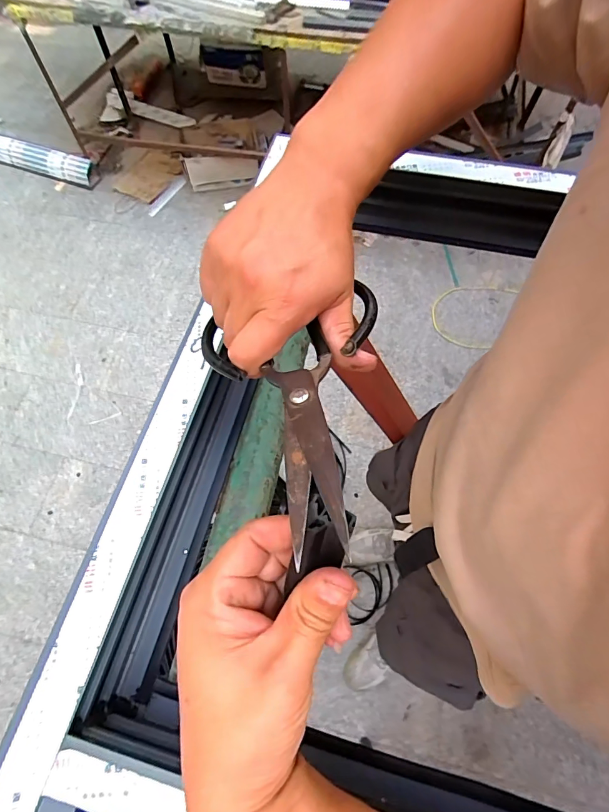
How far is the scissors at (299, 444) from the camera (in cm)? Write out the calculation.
Edges: (357, 281), (295, 570)
Real size across the view ≈ 18.4 cm
Apparent size = √((357 - 295)² + (570 - 281)²) = 296 px
Focal length ≈ 400 px
Distance = focal length × real size / apparent size = 400 × 18.4 / 296 = 24.9 cm
